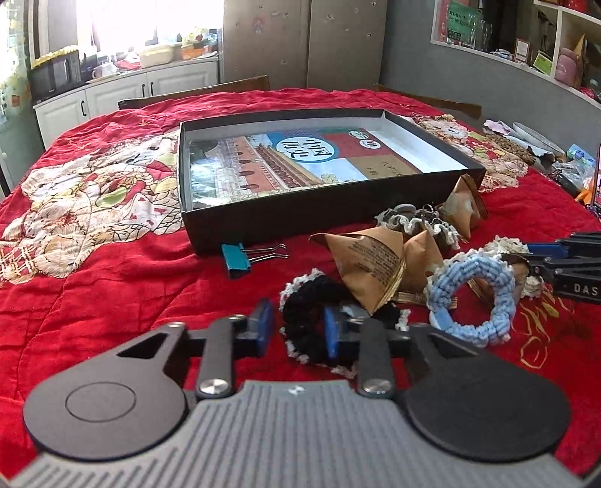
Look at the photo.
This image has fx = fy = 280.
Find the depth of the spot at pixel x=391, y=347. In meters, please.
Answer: Around 0.087 m.
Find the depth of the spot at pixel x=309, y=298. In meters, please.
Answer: Around 0.142 m.
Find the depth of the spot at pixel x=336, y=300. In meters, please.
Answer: Around 0.149 m.
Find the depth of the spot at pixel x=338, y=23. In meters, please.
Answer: Around 1.169 m.
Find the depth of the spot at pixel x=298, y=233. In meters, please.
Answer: Around 0.219 m.
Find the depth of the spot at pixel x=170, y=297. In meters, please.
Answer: Around 0.170 m.
